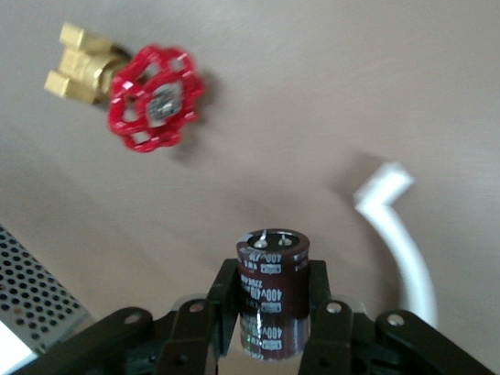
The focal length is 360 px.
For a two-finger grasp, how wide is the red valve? roughly 4.7 centimetres
